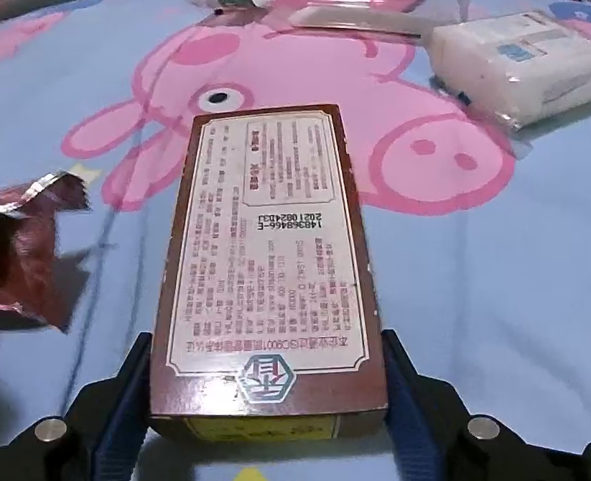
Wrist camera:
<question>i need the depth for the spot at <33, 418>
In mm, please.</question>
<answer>116</answer>
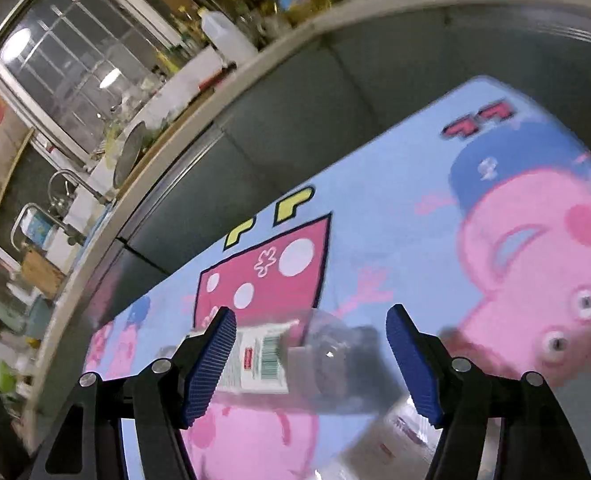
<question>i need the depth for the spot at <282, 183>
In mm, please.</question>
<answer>754</answer>
